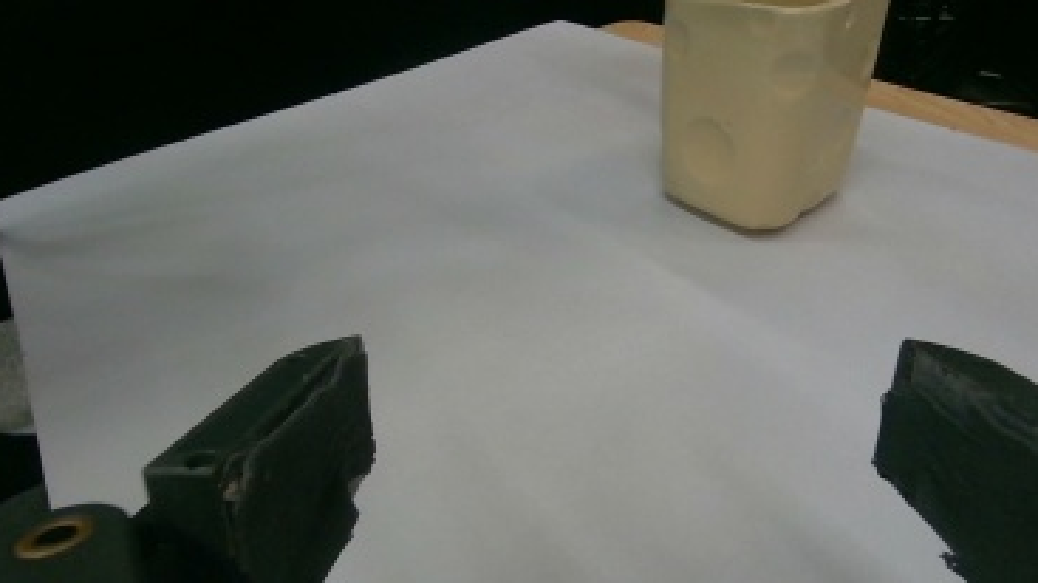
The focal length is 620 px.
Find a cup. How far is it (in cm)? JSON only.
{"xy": [767, 58], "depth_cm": 25.5}
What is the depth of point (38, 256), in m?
0.363
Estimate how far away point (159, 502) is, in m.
0.061
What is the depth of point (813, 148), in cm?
28.8
